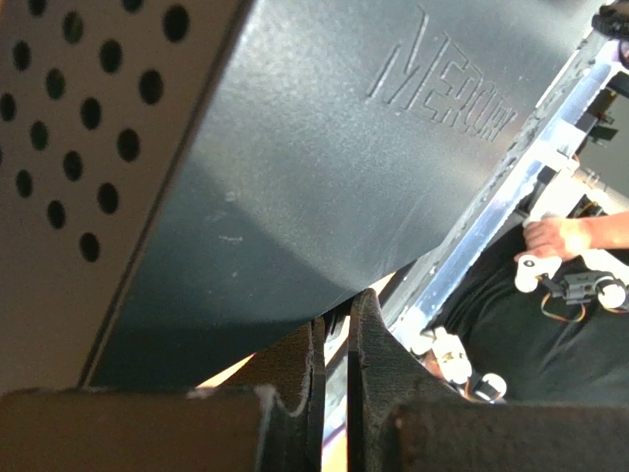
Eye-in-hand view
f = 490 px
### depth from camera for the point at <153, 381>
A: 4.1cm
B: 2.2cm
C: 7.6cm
C

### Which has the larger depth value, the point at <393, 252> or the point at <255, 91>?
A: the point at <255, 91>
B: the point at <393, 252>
B

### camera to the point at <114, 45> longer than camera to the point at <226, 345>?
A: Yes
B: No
B

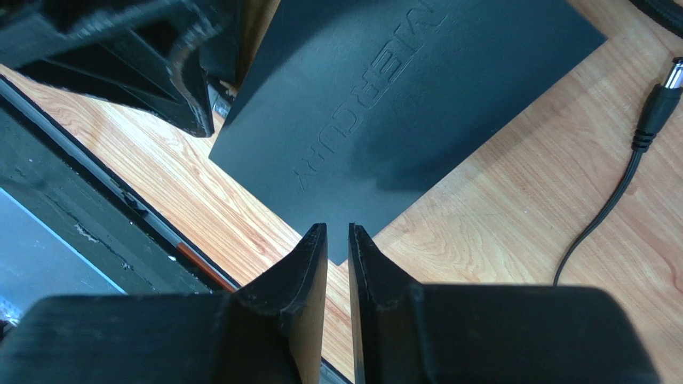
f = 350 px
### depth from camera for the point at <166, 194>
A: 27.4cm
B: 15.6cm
A

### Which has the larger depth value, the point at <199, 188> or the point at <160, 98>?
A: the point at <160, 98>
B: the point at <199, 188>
B

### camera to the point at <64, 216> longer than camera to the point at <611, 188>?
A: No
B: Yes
B

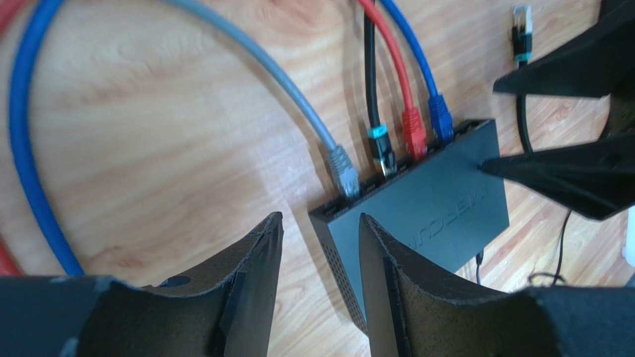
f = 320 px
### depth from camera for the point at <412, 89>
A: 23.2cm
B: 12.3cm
A

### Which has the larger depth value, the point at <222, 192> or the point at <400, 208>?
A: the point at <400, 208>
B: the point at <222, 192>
A

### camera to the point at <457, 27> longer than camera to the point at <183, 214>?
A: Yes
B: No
A

